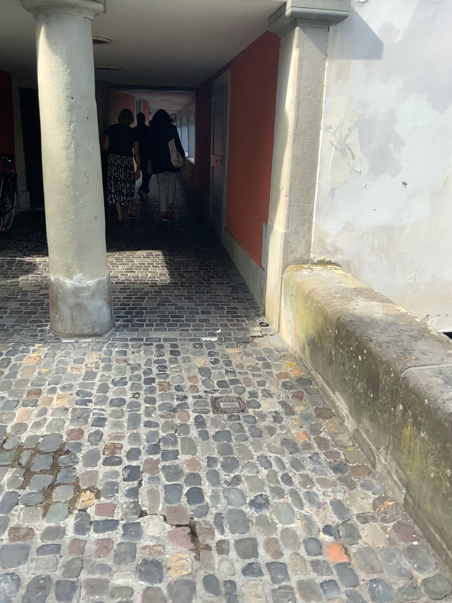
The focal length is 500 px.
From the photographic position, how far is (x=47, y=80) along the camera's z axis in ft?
10.3

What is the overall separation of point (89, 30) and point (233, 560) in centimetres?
362

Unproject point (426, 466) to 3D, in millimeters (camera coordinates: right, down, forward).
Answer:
(774, 660, 1925)

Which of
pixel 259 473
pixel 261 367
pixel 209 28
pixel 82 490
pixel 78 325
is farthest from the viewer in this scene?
pixel 209 28

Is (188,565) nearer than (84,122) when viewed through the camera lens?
Yes

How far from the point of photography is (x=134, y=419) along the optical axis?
8.70 feet

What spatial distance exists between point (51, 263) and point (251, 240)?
71.3 inches

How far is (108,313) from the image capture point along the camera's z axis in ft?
13.1

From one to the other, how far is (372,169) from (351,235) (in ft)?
1.59

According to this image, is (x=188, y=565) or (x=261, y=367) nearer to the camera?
(x=188, y=565)

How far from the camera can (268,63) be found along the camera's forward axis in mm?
3979

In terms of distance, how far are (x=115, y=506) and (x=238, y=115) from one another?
3933 millimetres

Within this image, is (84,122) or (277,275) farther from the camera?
(277,275)

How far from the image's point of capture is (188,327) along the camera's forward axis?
12.6ft

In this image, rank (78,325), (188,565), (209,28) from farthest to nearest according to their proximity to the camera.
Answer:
(209,28)
(78,325)
(188,565)

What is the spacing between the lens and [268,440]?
2543 mm

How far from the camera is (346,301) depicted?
112 inches

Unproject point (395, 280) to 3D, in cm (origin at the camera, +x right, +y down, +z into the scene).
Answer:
(130, -11, 382)

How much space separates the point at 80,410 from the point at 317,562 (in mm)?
1461

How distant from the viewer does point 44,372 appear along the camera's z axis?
3078 mm

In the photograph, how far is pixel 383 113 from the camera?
342 cm

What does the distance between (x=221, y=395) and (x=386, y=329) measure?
1.04m

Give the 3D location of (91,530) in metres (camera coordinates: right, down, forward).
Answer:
(-0.51, 0.90, 1.92)
